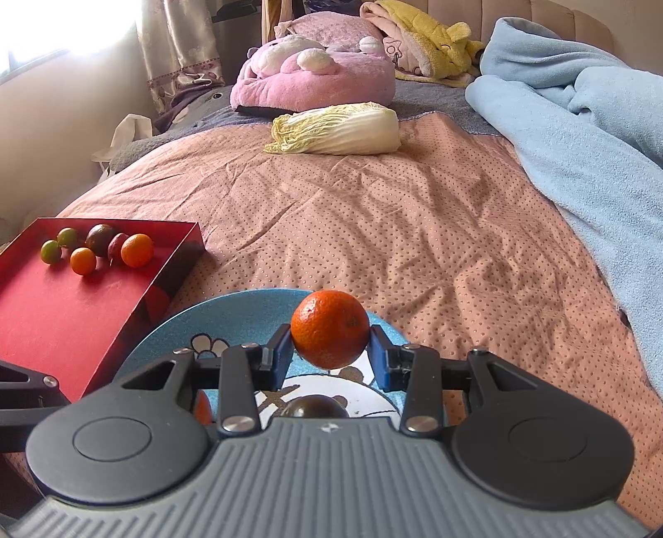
In image terms, the vertical direction the orange mandarin must move to reach the napa cabbage is up.
the location of the pink plush at (315, 70) relative to the orange mandarin at (330, 327), in camera left/right, up/down, forward/back: 1.0 inches left, 14.3 inches up and 13.8 inches forward
toward the orange mandarin, the camera-relative depth direction for the napa cabbage: closer
